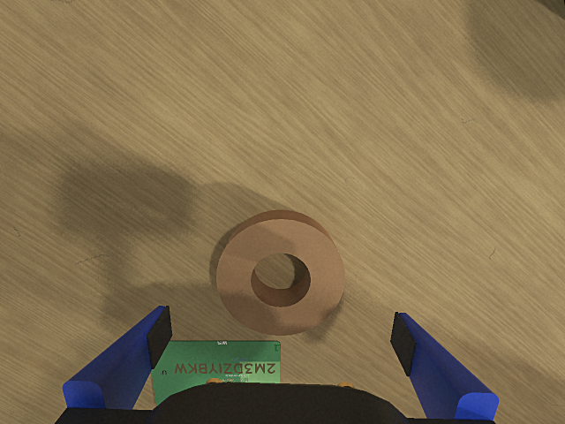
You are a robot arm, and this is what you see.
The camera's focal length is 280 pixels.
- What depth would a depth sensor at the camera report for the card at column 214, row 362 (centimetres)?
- ~18.3 cm
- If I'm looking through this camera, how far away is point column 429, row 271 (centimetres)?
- ~16.8 cm
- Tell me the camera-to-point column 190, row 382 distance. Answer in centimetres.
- ~18.7 cm
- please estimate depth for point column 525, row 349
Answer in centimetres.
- ~18.3 cm
